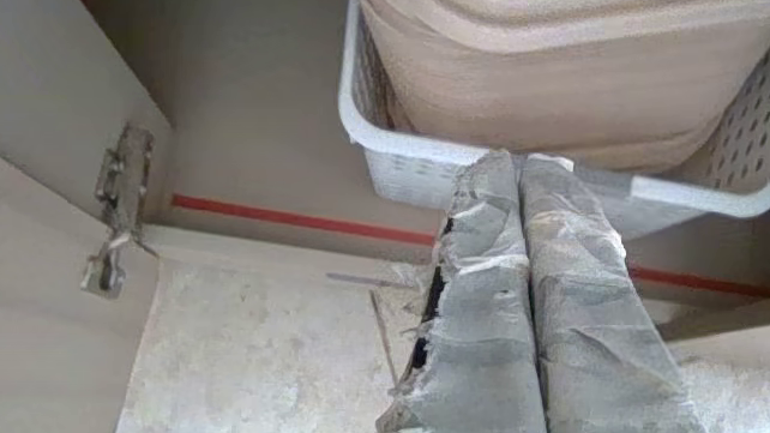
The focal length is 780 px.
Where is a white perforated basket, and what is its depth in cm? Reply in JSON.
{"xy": [735, 185], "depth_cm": 48.6}
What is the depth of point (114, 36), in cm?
63.6
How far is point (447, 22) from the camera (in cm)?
32.4
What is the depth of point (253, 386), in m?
0.662
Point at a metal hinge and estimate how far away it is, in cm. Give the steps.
Location: (128, 161)
Edge pixels: (106, 296), (130, 126)
Size in the image = sqrt((130 - 106)**2 + (296 - 126)**2) = 172 px
Real size ~ 11.3 cm
Distance = focal length * real size / size in the image = 780 * 11.3 / 172 = 51.2 cm
